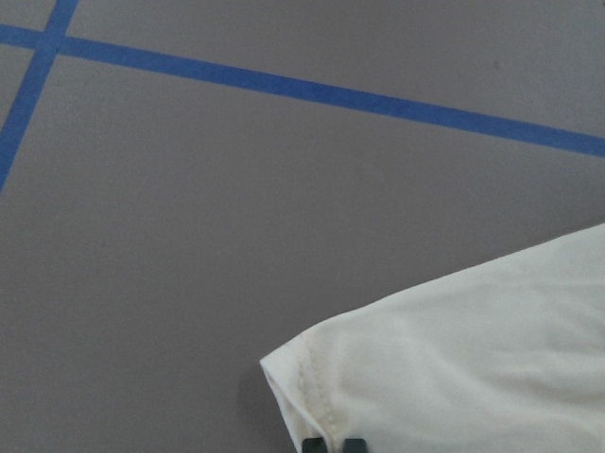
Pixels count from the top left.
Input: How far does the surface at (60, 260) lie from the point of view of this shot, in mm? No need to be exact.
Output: From the viewpoint of this photo, the surface at (60, 260) is 176 millimetres away.
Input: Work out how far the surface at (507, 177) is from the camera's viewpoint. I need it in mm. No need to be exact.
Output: The surface at (507, 177) sits 193 millimetres from the camera.
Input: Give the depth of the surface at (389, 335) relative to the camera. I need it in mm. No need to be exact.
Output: Seen from the camera, the surface at (389, 335) lies at a depth of 167 millimetres.
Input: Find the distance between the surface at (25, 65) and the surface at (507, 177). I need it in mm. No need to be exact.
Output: The surface at (507, 177) lies at a distance from the surface at (25, 65) of about 222 millimetres.
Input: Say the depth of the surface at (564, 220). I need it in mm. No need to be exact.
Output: Along the camera's viewing axis, the surface at (564, 220) is 189 millimetres out.
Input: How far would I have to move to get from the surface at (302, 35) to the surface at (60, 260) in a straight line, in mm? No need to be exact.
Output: The direct distance between the surface at (302, 35) and the surface at (60, 260) works out to 146 millimetres.
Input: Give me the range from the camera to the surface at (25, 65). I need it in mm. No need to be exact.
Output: In camera coordinates, the surface at (25, 65) has a depth of 198 millimetres.
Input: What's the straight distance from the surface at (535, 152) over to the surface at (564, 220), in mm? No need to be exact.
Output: The actual distance between the surface at (535, 152) and the surface at (564, 220) is close to 33 millimetres.
